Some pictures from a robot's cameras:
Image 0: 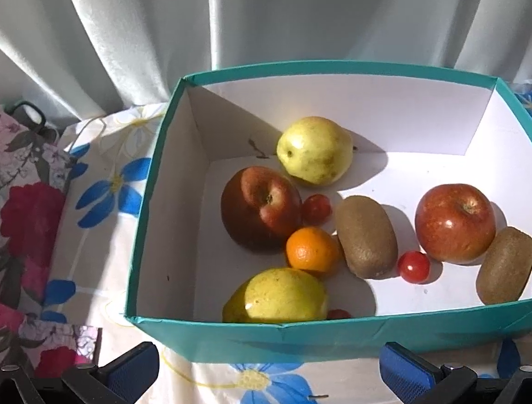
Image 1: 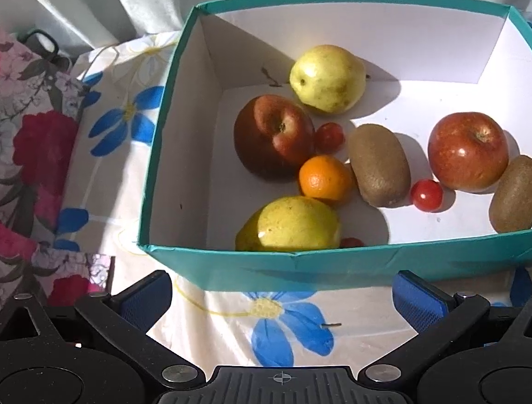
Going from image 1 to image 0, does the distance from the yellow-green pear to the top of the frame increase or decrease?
Increase.
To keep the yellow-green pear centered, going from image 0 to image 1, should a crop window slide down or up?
Up.
